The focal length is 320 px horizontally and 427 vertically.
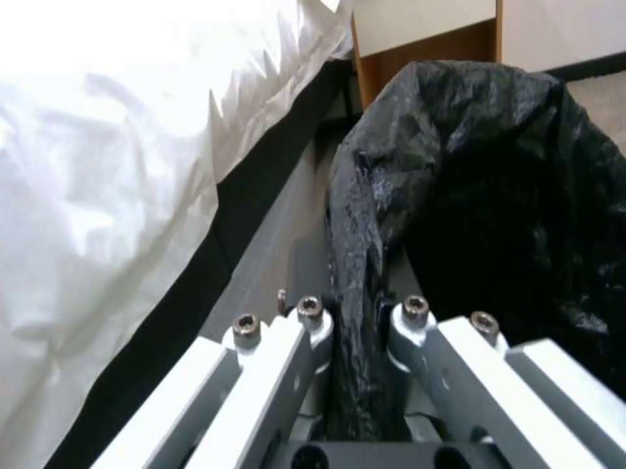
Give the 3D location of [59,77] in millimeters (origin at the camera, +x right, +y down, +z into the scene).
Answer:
(-191, -89, 237)

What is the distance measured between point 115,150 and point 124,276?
8.4 centimetres

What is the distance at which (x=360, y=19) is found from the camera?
919 mm

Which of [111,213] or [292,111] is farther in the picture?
[292,111]

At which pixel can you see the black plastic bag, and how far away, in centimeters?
(365, 273), 9.7 centimeters

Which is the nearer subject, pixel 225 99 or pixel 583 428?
pixel 583 428

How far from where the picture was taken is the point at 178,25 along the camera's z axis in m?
0.353

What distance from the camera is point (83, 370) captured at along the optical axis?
0.266 metres

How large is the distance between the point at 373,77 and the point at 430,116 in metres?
1.003

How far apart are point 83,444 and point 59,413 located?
0.147ft

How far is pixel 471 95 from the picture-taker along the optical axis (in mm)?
136

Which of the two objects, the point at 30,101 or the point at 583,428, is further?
the point at 30,101

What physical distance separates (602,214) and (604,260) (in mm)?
17

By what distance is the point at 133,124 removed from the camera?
0.939 ft

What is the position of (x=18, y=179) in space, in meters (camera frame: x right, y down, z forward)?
(-0.198, -0.028, 0.212)

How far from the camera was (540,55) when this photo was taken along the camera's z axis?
108.5 cm

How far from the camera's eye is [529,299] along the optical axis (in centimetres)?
17.5

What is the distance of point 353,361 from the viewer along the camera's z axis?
0.090 metres
